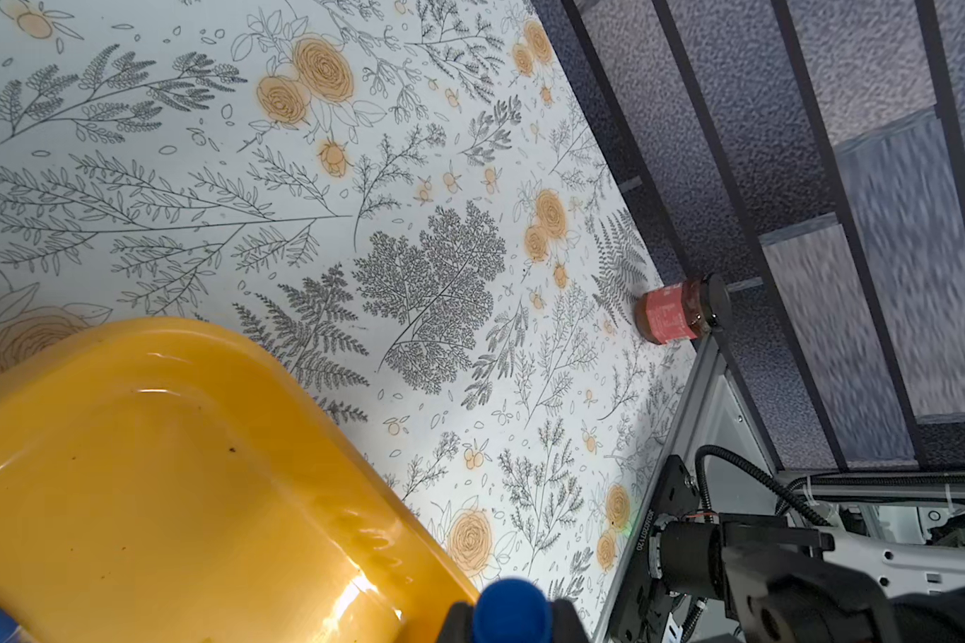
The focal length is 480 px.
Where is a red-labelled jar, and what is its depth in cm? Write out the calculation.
Pixel: (683, 310)
Endpoints: (674, 284), (691, 338)
Size in the image = √((691 - 674)² + (338 - 284)²) = 57 px
True size ≈ 5.4 cm
Distance from the camera = focal length × true size / size in the image = 480 × 5.4 / 57 = 45.5 cm
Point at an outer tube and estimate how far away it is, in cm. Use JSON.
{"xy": [513, 616], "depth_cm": 8.2}
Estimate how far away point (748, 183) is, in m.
0.531
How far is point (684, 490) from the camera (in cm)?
52.0
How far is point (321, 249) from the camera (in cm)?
28.2
